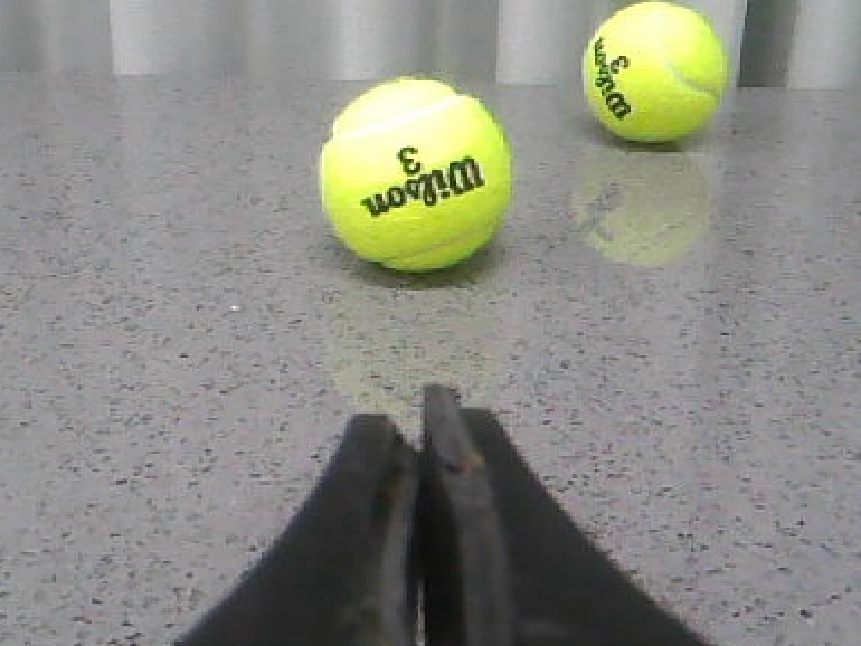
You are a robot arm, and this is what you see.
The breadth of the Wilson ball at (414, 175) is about 68 mm.
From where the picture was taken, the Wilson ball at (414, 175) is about 371 mm away.
